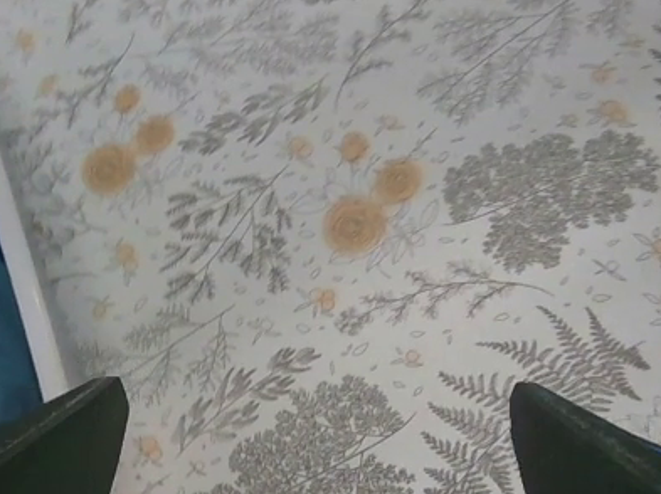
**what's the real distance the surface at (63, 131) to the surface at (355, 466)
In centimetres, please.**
31.9 cm

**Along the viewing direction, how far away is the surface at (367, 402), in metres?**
0.395 m

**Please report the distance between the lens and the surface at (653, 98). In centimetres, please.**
42.9 cm

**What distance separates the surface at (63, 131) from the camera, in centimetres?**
49.0 cm

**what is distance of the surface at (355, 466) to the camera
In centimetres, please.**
38.3 cm

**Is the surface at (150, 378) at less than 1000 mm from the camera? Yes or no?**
yes

